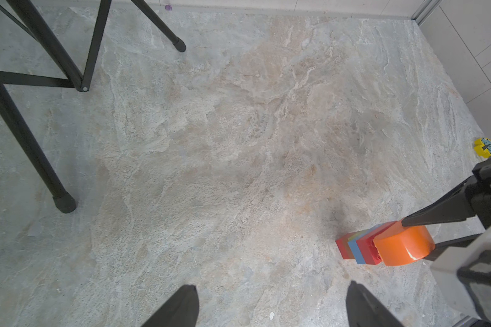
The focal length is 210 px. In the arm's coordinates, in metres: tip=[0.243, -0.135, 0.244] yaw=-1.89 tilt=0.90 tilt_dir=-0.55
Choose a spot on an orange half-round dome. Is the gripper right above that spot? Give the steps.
Orange half-round dome: pixel (401, 246)
Going straight down, the gripper lands at: (230, 275)
Gap right in the picture ≈ 0.180 m
Gap up in the picture ≈ 0.030 m
Picture right, in the arm's axes = (cos(yaw), sin(yaw)) = (cos(-1.89), sin(-1.89)) = (-0.314, -0.949)
Picture up, in the arm's axes = (-sin(yaw), cos(yaw)) = (0.949, -0.314)
Move = gap right · picture right + gap up · picture up = 0.180 · (-0.314, -0.949) + 0.030 · (0.949, -0.314) = (-0.028, -0.180) m
New position = tip + move = (0.243, -0.135) + (-0.028, -0.180) = (0.215, -0.315) m
Length of the move = √((-0.028)² + (-0.180)²) = 0.182 m
Lined up (within 0.02 m)? 0.182 ≥ 0.02, so no
